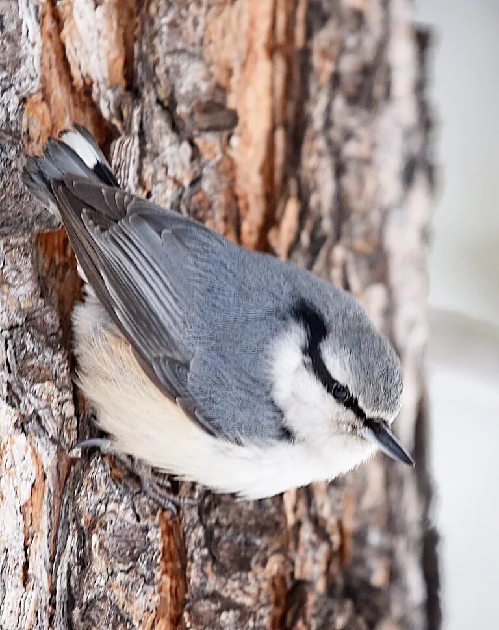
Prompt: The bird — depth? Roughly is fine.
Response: 26 cm

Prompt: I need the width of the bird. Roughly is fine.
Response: 7 cm

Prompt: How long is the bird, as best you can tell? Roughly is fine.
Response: 13 cm

